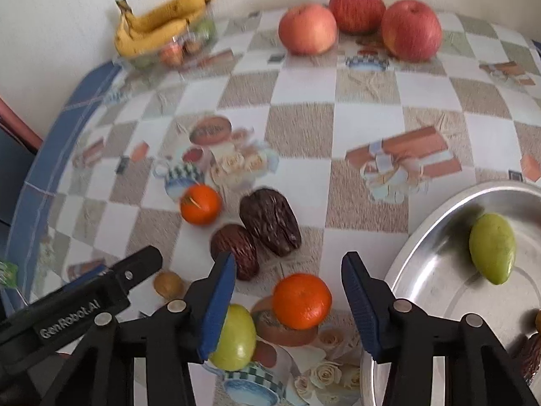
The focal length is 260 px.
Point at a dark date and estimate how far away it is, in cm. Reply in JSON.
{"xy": [265, 213], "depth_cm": 18.1}
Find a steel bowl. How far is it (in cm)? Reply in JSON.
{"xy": [433, 271], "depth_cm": 16.1}
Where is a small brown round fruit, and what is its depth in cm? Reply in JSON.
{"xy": [168, 284], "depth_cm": 18.5}
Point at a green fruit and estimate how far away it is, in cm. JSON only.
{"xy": [491, 237], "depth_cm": 13.1}
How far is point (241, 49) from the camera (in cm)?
33.4
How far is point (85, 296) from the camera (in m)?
0.085
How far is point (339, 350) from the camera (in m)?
0.155
